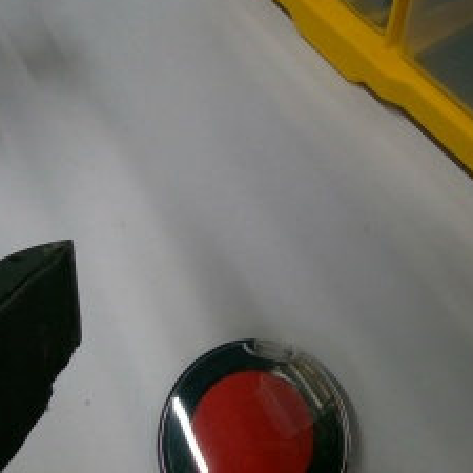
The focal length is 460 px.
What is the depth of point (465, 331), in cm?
16.8
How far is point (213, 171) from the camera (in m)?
0.21
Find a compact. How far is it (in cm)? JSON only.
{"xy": [255, 413], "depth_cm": 15.1}
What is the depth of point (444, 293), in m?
0.18
